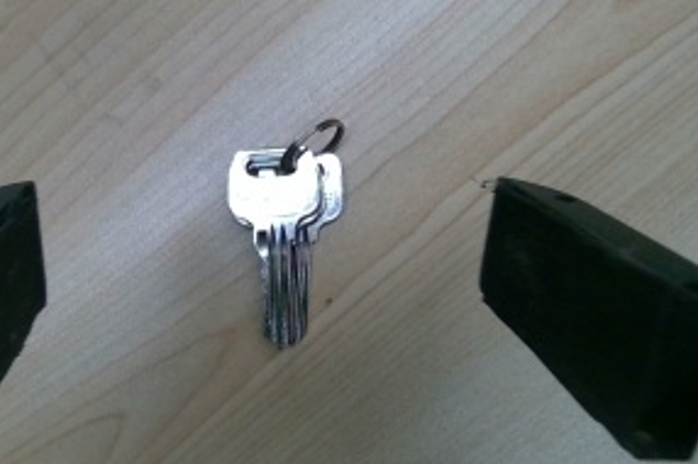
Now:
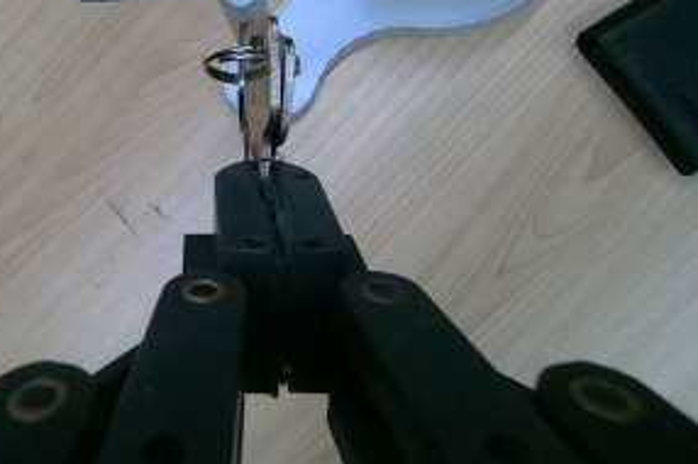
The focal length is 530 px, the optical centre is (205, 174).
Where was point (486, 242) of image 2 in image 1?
out of view
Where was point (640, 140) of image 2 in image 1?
out of view
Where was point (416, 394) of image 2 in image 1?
on the gripper
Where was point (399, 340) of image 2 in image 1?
on the gripper
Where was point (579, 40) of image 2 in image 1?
out of view
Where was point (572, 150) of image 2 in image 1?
out of view
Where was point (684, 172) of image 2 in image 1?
out of view
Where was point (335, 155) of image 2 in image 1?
out of view
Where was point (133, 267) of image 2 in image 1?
out of view
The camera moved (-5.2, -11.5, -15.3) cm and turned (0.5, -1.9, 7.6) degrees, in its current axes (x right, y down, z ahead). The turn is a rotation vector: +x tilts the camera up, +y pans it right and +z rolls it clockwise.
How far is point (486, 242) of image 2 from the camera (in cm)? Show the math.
Same point in image 1: out of view, so can't triangulate
Depth by eye ≈ 29.4 cm
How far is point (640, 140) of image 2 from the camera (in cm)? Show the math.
Same point in image 1: out of view, so can't triangulate
Depth by eye ≈ 28.4 cm
